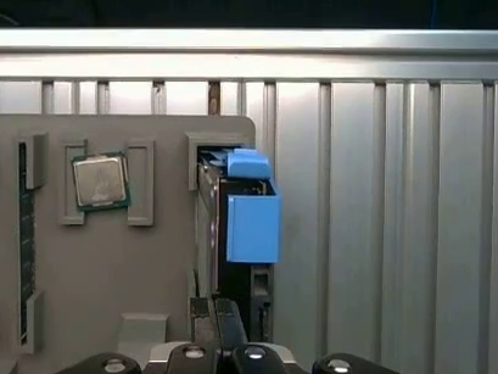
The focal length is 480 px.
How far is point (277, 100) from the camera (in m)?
0.346
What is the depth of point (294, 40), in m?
0.343
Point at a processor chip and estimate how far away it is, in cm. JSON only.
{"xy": [101, 174], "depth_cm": 32.7}
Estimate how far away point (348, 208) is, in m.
0.348
